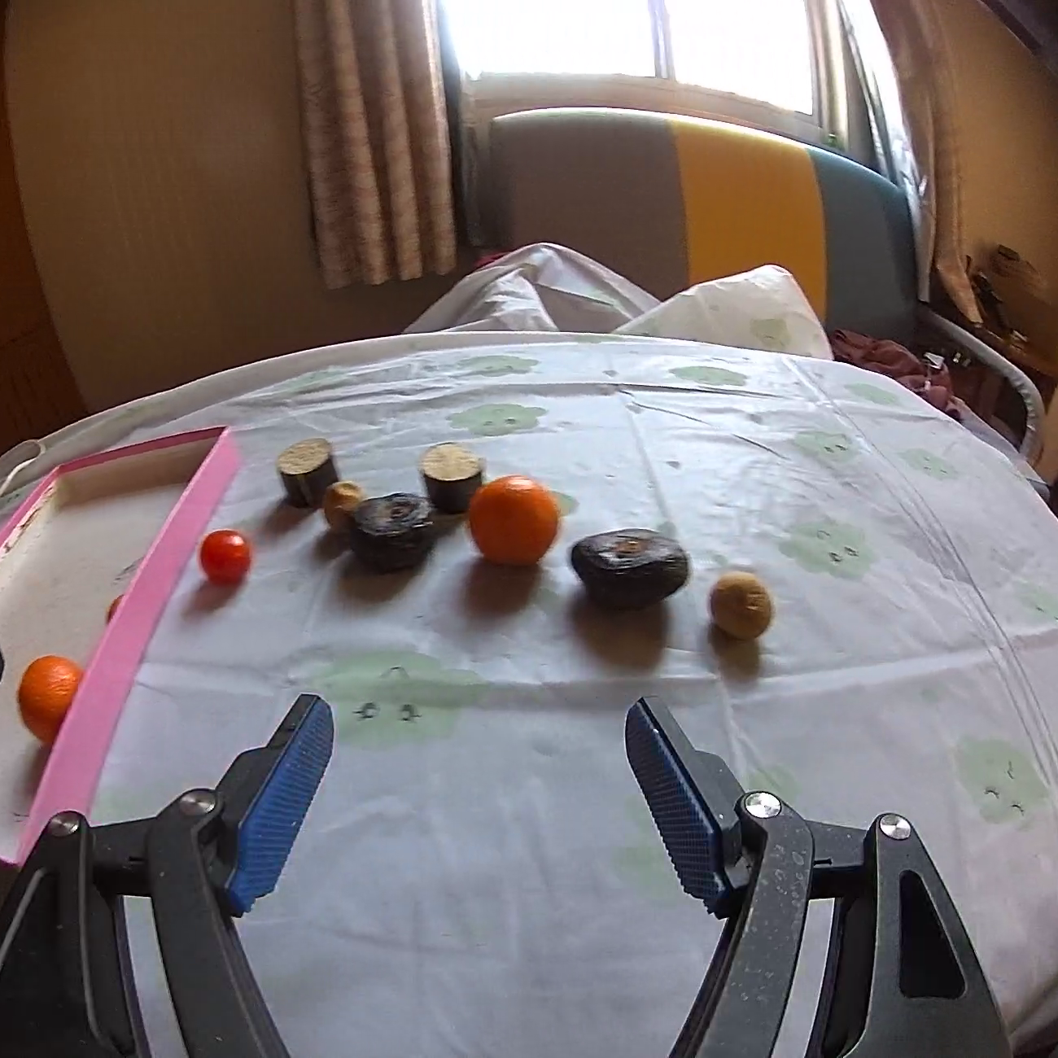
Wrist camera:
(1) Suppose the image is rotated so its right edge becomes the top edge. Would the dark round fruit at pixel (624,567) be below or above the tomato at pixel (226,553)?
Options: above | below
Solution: above
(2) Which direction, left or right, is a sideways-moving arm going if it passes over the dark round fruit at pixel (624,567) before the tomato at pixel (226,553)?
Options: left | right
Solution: left
